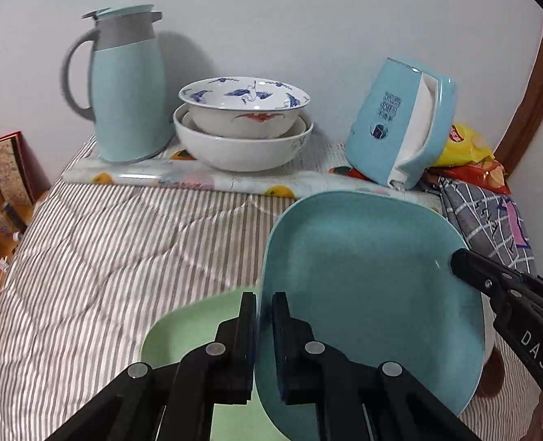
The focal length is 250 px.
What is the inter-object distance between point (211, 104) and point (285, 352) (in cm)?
38.1

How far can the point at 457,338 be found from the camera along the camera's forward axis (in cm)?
11.5

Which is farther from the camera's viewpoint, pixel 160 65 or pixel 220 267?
pixel 160 65

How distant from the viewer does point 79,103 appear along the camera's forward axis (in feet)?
1.21

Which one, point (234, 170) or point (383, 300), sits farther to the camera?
point (234, 170)

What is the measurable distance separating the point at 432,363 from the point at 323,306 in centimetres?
8.7

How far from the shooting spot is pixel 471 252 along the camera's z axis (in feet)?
0.41

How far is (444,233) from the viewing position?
0.470 ft

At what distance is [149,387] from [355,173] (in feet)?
1.31

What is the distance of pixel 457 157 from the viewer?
0.37 metres

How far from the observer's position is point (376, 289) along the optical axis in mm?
143

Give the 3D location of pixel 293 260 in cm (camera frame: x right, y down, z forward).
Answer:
(1.3, 2.3, 14.1)

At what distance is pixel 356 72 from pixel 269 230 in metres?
0.33

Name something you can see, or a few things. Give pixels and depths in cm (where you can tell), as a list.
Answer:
- larger white bowl (242, 150): 27.3 cm
- striped bed cover (103, 258): 23.4 cm
- crane-painted bowl (244, 105)

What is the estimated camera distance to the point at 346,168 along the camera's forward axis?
15.82 inches

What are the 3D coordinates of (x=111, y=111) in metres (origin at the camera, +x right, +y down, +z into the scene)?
(-0.216, -0.155, 0.270)

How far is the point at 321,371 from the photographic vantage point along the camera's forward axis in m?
0.07

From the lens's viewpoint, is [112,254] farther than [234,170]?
No
